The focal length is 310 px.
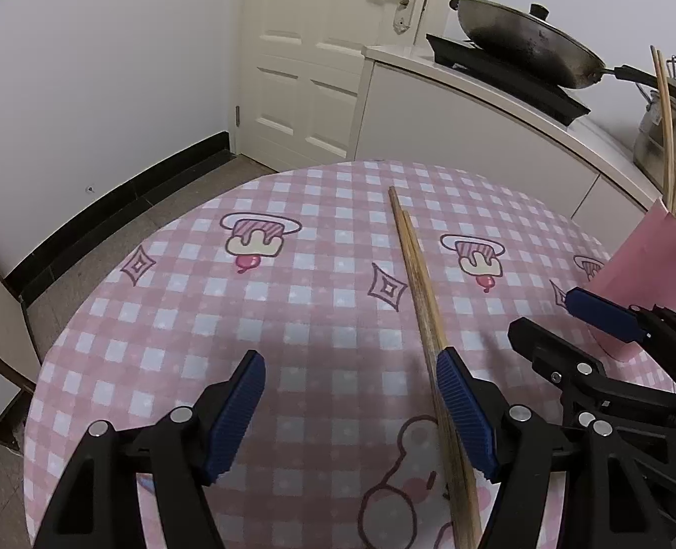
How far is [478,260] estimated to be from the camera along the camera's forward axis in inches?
7.89

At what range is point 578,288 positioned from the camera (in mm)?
145

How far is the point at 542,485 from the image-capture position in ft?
0.145

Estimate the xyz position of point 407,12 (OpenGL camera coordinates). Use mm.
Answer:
(195, 771, -645)

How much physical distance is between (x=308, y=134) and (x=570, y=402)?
4.213 ft

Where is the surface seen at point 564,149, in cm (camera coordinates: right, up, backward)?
(30.1, 16.9, -30.6)

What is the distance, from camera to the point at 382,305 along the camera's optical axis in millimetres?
166

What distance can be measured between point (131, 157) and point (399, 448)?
1465mm

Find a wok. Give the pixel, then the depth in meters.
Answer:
(523,41), 0.317 meters

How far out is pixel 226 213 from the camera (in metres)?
0.198

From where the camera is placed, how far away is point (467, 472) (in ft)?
0.355

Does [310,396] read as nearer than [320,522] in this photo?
No

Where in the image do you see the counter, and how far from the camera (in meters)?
(189,315), 0.147 meters

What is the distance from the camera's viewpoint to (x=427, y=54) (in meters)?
0.449

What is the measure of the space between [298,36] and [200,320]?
1183mm

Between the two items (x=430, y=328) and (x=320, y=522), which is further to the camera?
(x=430, y=328)

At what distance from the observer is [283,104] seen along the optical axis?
115.4cm

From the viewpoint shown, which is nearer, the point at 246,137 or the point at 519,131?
the point at 519,131

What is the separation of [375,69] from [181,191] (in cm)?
117.1

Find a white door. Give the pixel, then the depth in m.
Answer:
(309, 66), 0.965 m
